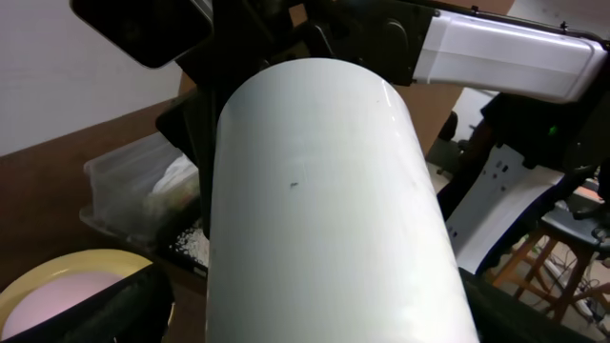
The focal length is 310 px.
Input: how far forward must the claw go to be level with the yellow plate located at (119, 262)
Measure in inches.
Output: 10.5 in
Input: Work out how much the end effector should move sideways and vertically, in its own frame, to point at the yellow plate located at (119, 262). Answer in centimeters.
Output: 27.0 cm left, 23.8 cm down
